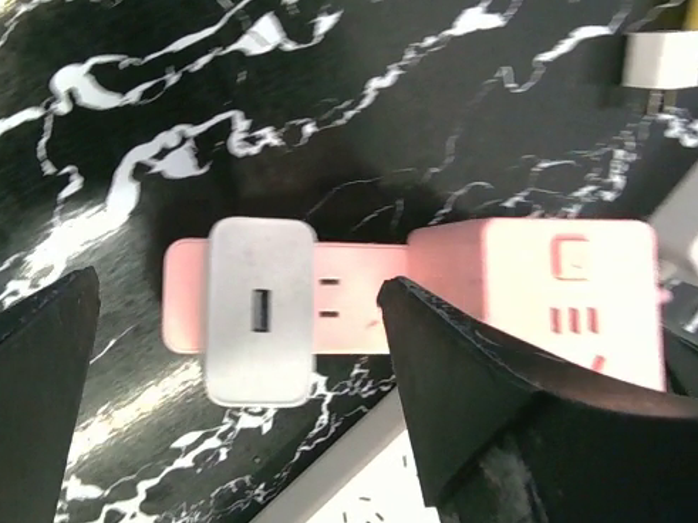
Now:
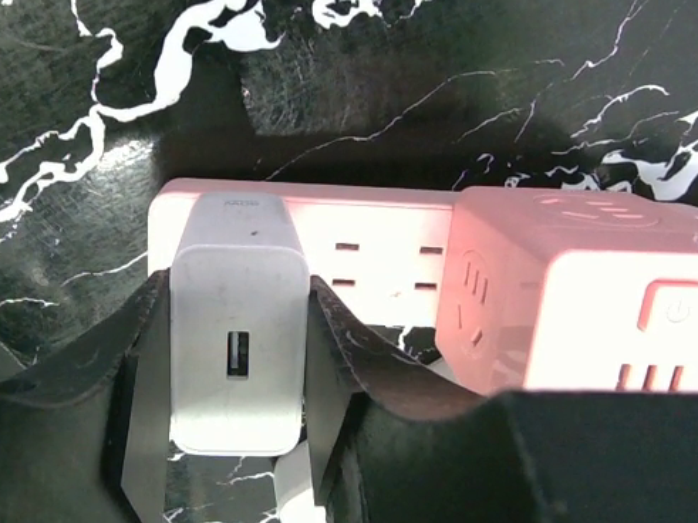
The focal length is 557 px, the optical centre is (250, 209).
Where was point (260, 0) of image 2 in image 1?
[191, 138]
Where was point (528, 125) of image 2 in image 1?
[398, 218]
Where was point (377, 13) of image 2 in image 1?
[279, 143]
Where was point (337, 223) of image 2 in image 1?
hidden
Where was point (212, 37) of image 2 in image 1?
[153, 169]
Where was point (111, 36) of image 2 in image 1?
[72, 172]
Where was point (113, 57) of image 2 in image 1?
[73, 189]
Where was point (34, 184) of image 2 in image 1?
[1, 301]
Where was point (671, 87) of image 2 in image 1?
[494, 182]
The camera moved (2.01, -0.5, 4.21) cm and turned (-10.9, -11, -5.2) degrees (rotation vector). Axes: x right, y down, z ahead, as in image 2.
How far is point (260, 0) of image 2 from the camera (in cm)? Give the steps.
Match in image 1: (191, 138)
Lens distortion: small
Corrected for the turn = (191, 138) rotated by (10.9, 11, 5.2) degrees = (310, 26)
Shift in x = 310 - 260 = 50 px
Pixels from centre = 310 - 250 = 60 px
Depth = (focal length * move right - pixels from centre * move ahead) / shift = (557 * 2.01 - 60 * 4.21) / 50 = (1119.57 - 252.6) / 50 = 866.97 / 50 = 17.3 cm
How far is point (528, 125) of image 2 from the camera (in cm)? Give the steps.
Match in image 1: (398, 218)
Lens distortion: small
Corrected for the turn = (398, 218) rotated by (10.9, 11, 5.2) degrees = (527, 127)
Shift in y = 127 - 125 = 2 px, too small to triangulate
Estimated depth: about 21.4 cm
